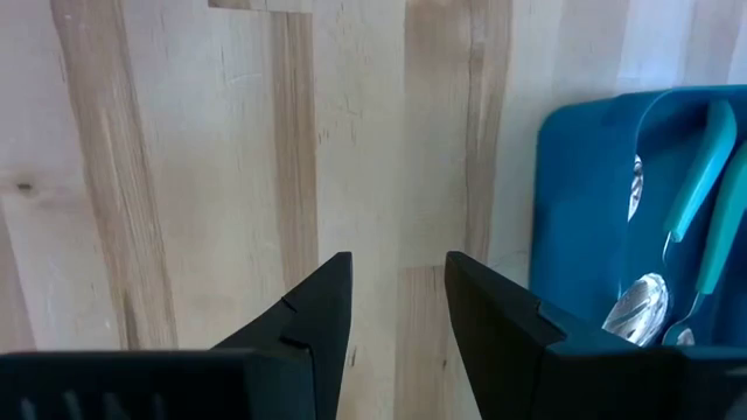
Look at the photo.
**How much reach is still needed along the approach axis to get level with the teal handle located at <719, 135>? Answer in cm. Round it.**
It's 13 centimetres.

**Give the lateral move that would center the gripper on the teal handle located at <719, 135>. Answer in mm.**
About 191 millimetres to the right.

